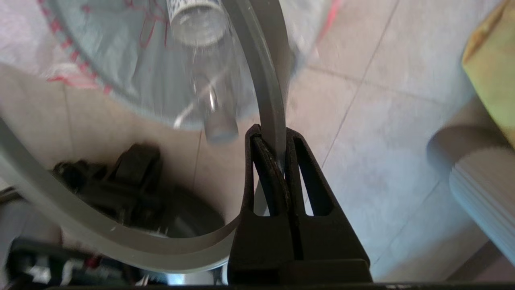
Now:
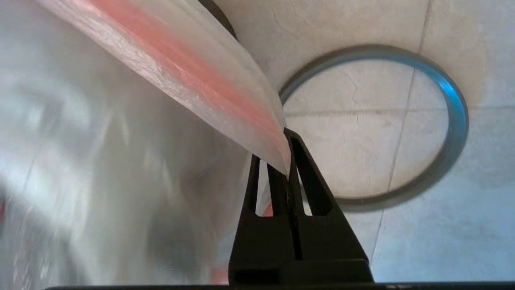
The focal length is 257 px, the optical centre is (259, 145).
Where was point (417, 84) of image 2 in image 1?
[372, 66]
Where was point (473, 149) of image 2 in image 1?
[389, 118]
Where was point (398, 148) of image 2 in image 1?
[350, 106]
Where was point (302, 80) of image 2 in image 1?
hidden
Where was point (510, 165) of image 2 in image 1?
[404, 135]
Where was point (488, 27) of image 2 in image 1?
[412, 43]
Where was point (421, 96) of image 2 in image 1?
[371, 74]
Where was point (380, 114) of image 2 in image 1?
[347, 80]
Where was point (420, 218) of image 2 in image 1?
[348, 165]
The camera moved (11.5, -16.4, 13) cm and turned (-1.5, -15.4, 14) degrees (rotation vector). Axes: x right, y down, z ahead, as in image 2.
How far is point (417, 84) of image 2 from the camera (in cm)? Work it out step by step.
Match in image 1: (372, 66)
Lens distortion: small
Corrected for the turn = (372, 66) rotated by (1.5, 15.4, -14) degrees = (439, 6)
Shift in y = 6 - 84 = -78 px
Pixels from centre = 6 - 145 = -139 px
Depth = (focal length * move down - pixels from centre * move ahead) / shift = (257 * (-16.4) - (-139) * 13) / (-78) = (-4214.8 - (-1807)) / (-78) = -2407.8 / (-78) = 30.9 cm
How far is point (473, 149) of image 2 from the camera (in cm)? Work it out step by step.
Match in image 1: (389, 118)
Lens distortion: small
Corrected for the turn = (389, 118) rotated by (1.5, 15.4, -14) degrees = (478, 59)
Shift in y = 59 - 149 = -90 px
Pixels from centre = 59 - 145 = -86 px
Depth = (focal length * move down - pixels from centre * move ahead) / shift = (257 * (-16.4) - (-86) * 13) / (-90) = (-4214.8 - (-1118)) / (-90) = -3096.8 / (-90) = 34.4 cm
